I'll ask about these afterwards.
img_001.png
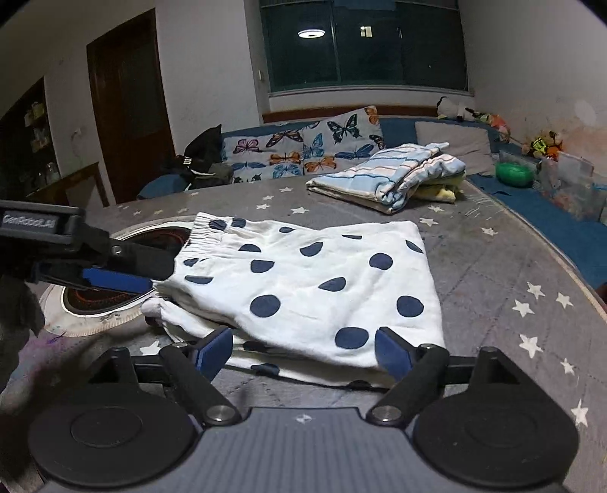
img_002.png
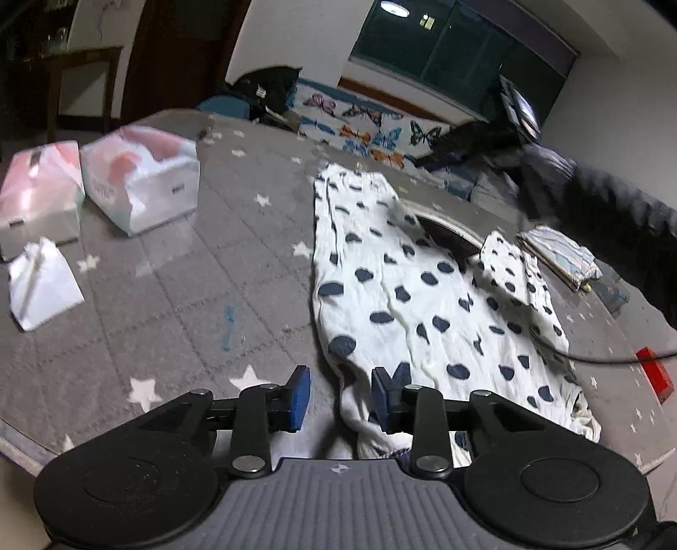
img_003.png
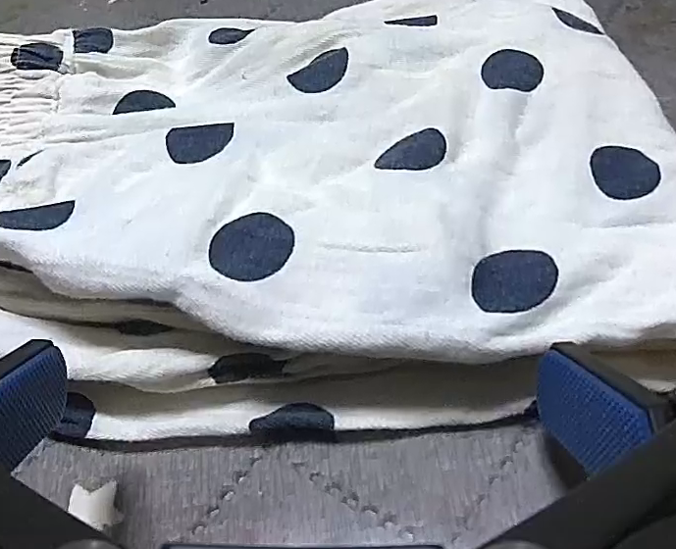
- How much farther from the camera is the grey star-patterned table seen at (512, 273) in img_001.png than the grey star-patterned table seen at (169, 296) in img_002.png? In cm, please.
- 3.5 centimetres.
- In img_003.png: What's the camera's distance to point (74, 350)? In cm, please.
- About 18.5 centimetres.
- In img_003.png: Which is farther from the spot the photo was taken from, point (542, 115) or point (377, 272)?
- Point (542, 115).
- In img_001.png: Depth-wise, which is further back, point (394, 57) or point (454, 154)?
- Point (394, 57).
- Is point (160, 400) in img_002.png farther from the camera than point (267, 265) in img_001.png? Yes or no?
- No.
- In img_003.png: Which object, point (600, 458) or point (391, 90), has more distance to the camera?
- Point (391, 90).
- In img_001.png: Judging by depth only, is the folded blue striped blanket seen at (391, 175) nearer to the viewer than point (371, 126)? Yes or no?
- Yes.
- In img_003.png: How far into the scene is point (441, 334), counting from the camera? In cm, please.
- About 15.8 centimetres.
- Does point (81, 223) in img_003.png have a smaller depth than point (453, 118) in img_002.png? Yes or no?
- Yes.
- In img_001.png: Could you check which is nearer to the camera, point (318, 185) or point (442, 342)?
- Point (442, 342).
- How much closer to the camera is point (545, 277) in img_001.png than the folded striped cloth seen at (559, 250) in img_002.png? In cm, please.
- 40.4 centimetres.
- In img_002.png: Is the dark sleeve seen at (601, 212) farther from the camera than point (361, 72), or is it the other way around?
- Point (361, 72).
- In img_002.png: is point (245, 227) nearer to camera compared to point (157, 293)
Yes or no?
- No.
